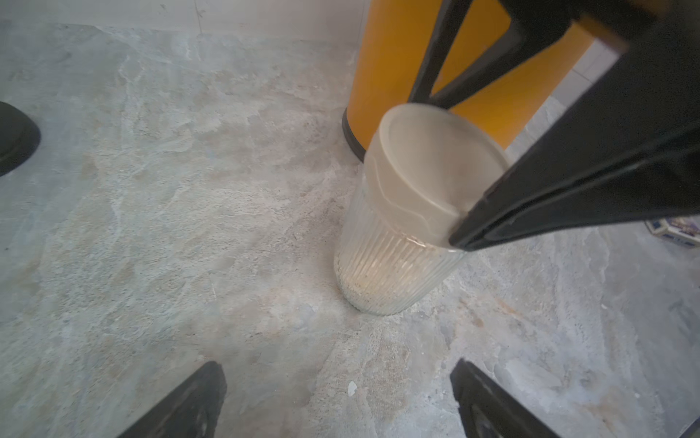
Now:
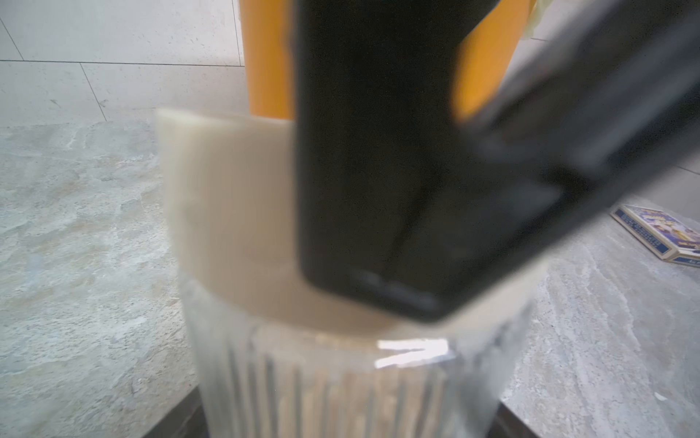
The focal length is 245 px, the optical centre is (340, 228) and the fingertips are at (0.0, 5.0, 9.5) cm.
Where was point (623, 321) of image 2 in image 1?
[601, 265]
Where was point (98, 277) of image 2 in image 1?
[252, 170]
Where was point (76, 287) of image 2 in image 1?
[241, 173]
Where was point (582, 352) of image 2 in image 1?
[563, 275]
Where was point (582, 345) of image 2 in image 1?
[565, 272]
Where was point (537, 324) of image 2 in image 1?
[539, 255]
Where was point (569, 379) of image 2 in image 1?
[549, 286]
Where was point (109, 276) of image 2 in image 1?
[259, 170]
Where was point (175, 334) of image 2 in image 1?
[310, 213]
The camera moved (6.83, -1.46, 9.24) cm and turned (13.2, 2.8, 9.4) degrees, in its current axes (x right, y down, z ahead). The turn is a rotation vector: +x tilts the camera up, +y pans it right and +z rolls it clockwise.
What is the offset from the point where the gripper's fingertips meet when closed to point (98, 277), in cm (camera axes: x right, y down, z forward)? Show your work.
Match in image 1: (252, 170)
Lens distortion: small
With the camera's turn undone = (252, 170) rotated by (-13.2, -2.8, -9.4) degrees = (236, 243)
Shift in x = 236 − 98 = 138 px
Pixels from centre = 236 − 340 = -104 px
Depth = (focal length × move right − pixels from centre × move ahead) / shift = (245 × 6.83 − (-104) × 9.24) / 138 = (1673.35 − (-960.96)) / 138 = 2634.31 / 138 = 19.1 cm
Right of the camera ≈ -18.9 cm
Down from the camera ≈ 3.5 cm
Offset = (right, down, depth) − fingertips = (-18.9, 3.5, 19.1) − (0.0, 5.0, 9.5) = (-18.9, -1.5, 9.6) cm
Would the fingertips close on that exact spot? no
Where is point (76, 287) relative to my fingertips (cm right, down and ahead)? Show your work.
Match in image 1: (241, 173)
Lens distortion: small
With the camera's turn undone = (241, 173) rotated by (-13.2, -2.8, -9.4) degrees = (226, 247)
Shift in x = 226 − 76 = 150 px
Pixels from centre = 226 − 340 = -114 px
Depth = (focal length × move right − pixels from centre × move ahead) / shift = (245 × 6.83 − (-114) × 9.24) / 150 = (1673.35 − (-1053.36)) / 150 = 2726.71 / 150 = 18.2 cm
Right of the camera ≈ -19.7 cm
Down from the camera ≈ 4.0 cm
Offset = (right, down, depth) − fingertips = (-19.7, 4.0, 18.2) − (0.0, 5.0, 9.5) = (-19.7, -1.0, 8.7) cm
Would the fingertips close on that exact spot? no
